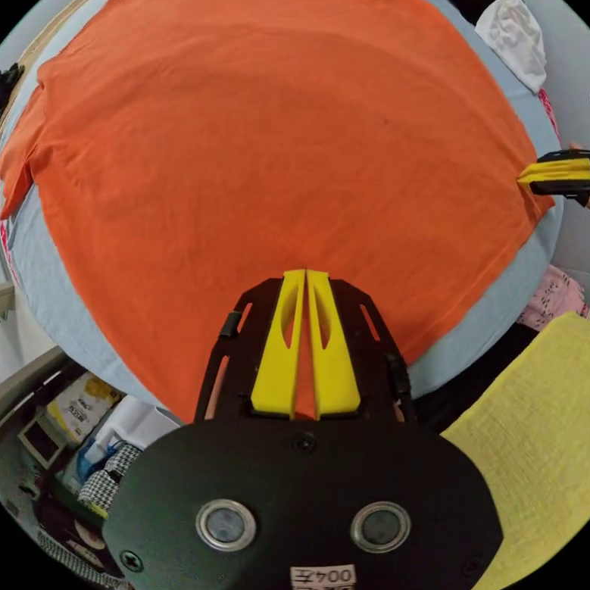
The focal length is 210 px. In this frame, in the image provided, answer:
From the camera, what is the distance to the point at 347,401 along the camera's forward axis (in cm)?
6.5

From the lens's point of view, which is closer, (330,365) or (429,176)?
(330,365)

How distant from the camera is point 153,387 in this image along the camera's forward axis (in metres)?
0.272

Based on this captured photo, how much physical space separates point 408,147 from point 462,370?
42.5 cm

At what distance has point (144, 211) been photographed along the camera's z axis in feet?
0.706

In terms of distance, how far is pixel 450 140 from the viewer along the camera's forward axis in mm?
203

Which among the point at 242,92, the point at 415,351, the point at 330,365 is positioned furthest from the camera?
the point at 415,351

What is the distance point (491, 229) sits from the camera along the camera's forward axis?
0.803 feet

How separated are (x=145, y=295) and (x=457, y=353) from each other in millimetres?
509

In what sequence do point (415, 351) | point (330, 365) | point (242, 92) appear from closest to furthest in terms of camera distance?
point (330, 365)
point (242, 92)
point (415, 351)

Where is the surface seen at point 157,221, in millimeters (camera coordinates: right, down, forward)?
(-169, -86, 220)

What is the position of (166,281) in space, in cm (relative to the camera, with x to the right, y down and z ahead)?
(-16.0, -1.5, 23.8)

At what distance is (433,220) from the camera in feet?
0.771

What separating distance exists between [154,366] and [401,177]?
41.9 centimetres

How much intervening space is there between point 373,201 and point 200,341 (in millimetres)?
275

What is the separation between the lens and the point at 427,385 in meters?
0.330

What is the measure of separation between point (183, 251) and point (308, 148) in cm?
18.8

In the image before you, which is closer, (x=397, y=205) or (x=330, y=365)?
(x=330, y=365)

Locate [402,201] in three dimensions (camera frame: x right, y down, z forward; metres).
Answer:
(0.132, -0.115, 0.226)

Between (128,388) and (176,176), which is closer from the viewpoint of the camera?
(176,176)

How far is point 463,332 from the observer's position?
30.2 centimetres

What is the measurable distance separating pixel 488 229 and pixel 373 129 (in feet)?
0.797

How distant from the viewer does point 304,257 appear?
0.784ft
